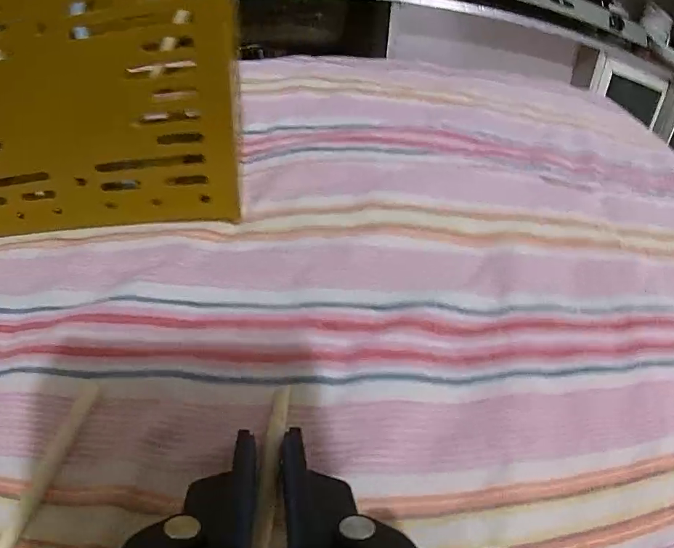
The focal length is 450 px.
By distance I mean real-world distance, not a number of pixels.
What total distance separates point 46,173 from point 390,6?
2.875 ft

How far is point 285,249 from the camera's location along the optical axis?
183mm

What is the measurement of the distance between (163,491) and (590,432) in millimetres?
143

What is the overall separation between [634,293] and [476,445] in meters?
0.126

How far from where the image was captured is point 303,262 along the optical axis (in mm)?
178

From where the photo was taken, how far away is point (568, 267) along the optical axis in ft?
0.637

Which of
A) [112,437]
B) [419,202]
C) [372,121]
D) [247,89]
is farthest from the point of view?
[247,89]

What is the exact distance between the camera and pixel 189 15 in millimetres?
137

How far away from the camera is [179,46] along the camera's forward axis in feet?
0.474

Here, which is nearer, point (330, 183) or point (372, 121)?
point (330, 183)

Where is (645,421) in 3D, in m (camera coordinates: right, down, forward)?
(0.122, 0.051, 0.137)

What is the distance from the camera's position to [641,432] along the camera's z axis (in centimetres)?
13.3

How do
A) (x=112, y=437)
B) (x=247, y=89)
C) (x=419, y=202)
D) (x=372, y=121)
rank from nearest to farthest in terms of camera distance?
(x=112, y=437), (x=419, y=202), (x=372, y=121), (x=247, y=89)

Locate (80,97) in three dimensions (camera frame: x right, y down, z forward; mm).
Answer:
(-99, -75, 148)

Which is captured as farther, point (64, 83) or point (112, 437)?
point (64, 83)

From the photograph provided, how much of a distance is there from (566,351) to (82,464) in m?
0.177

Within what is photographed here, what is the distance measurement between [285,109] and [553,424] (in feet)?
0.768

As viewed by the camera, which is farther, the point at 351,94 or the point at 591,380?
the point at 351,94

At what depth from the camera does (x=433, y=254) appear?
189 mm

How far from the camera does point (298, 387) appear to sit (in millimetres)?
139

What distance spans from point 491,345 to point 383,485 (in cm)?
6.7

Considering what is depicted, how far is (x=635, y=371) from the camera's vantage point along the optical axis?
15.3cm

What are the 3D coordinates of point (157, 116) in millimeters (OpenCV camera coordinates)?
(-69, -65, 162)
